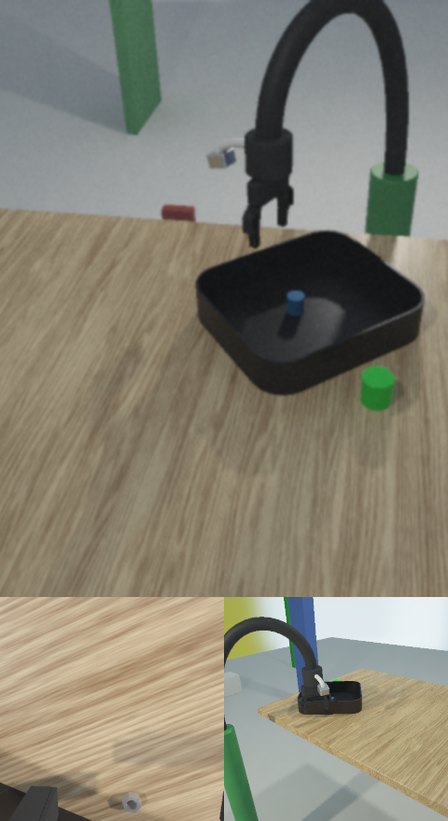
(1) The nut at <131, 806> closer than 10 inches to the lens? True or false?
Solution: true
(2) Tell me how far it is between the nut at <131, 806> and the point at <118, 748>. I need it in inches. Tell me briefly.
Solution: Best guess: 1.4 inches.
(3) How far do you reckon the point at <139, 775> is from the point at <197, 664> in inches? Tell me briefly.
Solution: Close to 2.7 inches.
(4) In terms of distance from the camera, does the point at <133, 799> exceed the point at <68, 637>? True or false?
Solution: true
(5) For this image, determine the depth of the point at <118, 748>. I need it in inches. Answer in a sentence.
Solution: It's about 6.3 inches away.
